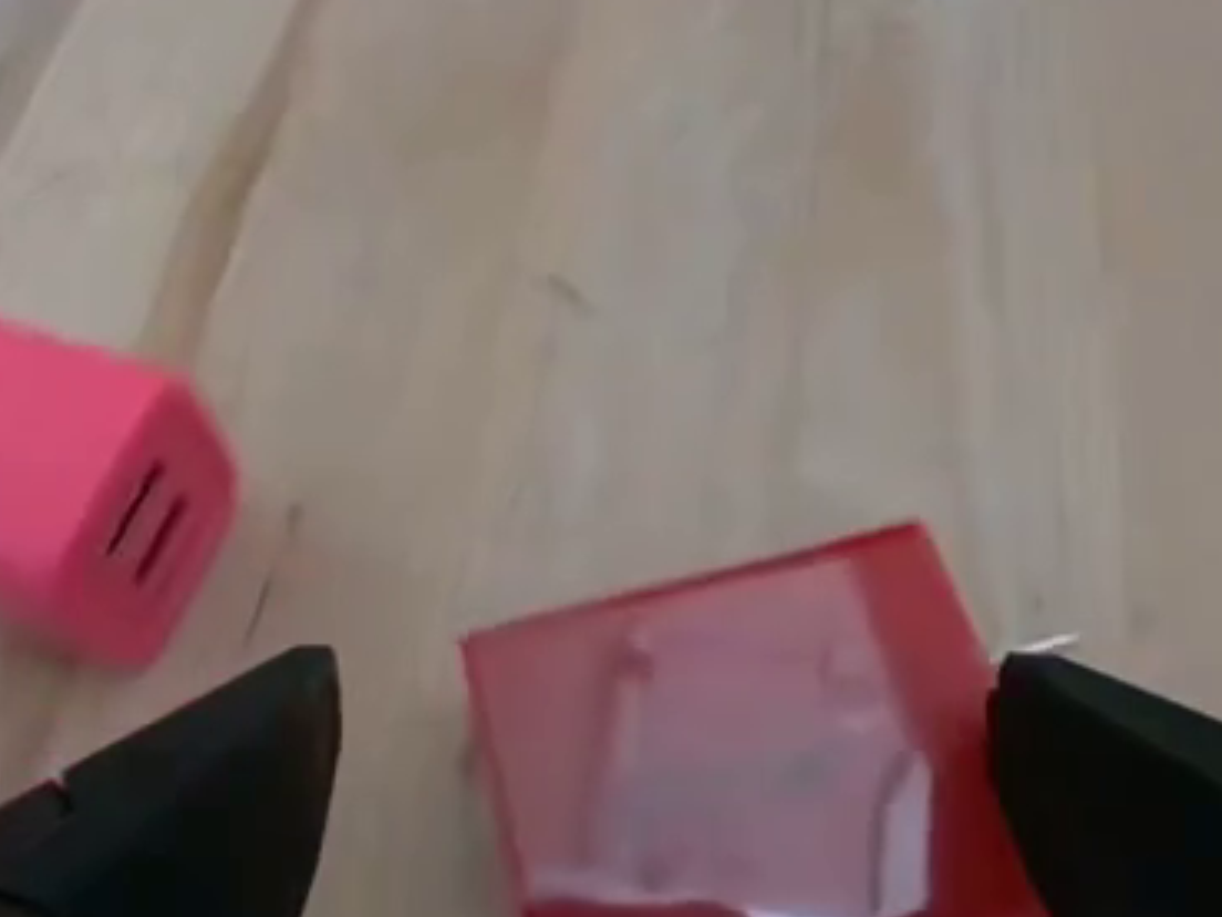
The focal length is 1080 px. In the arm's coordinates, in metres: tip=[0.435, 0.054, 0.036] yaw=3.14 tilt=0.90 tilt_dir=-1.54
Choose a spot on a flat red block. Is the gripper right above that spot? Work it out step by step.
Flat red block: pixel (748, 782)
Where the gripper would land: (655, 695)
Offset right in the image ≈ 0.009 m
Offset up in the image ≈ -0.009 m
Image right, in the arm's axes = (cos(yaw), sin(yaw)) = (cos(3.14), sin(3.14)) = (-1.000, 0.002)
Image up, in the arm's axes = (-sin(yaw), cos(yaw)) = (-0.002, -1.000)
Move = offset right * image right + offset up * image up = 0.009 * (-1.000, 0.002) + (-0.009) * (-0.002, -1.000) = (-0.009, 0.009) m
Target = tip + move = (0.435, 0.054) + (-0.009, 0.009) = (0.426, 0.063) m
Length of the move = sqrt((-0.009)^2 + 0.009^2) = 0.013 m
Lined up (within 0.02 m)? 0.013 < 0.02, so yes
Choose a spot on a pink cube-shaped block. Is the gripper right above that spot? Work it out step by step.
Pink cube-shaped block: pixel (1, 483)
Where the gripper would land: (655, 695)
Offset right in the image ≈ -0.070 m
Offset up in the image ≈ 0.022 m
Image right, in the arm's axes = (cos(yaw), sin(yaw)) = (cos(3.14), sin(3.14)) = (-1.000, 0.002)
Image up, in the arm's axes = (-sin(yaw), cos(yaw)) = (-0.002, -1.000)
Move = offset right * image right + offset up * image up = -0.070 * (-1.000, 0.002) + 0.022 * (-0.002, -1.000) = (0.070, -0.022) m
Target = tip + move = (0.435, 0.054) + (0.070, -0.022) = (0.505, 0.032) m
Length of the move = sqrt(0.070^2 + (-0.022)^2) = 0.073 m
Lined up (within 0.02 m)? 0.073 >= 0.02, so no
